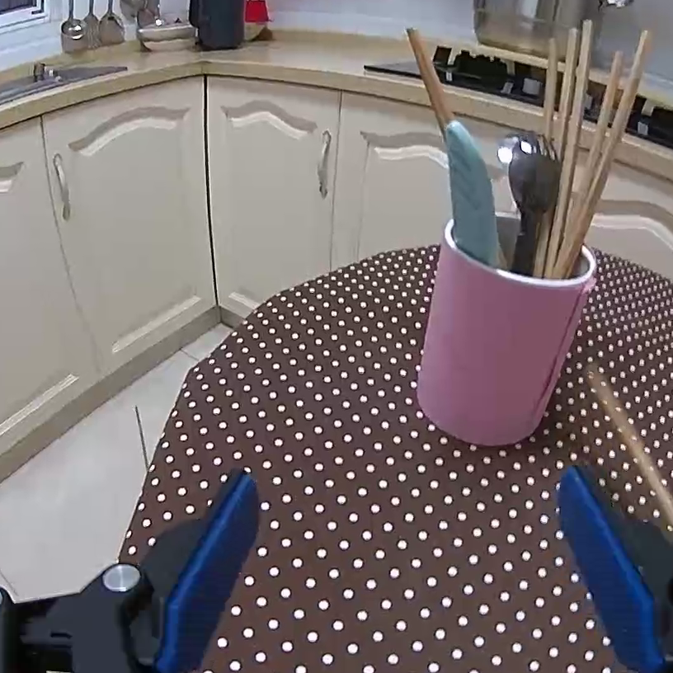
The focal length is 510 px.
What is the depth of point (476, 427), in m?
0.280
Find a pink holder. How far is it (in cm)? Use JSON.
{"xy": [501, 349], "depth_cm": 24.6}
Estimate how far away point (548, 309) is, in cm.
23.1
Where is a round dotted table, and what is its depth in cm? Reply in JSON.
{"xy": [320, 452], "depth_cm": 26.8}
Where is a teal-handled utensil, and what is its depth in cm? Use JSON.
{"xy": [472, 188], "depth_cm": 19.3}
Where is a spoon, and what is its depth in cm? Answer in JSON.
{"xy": [522, 180], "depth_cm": 27.2}
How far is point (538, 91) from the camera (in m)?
0.814
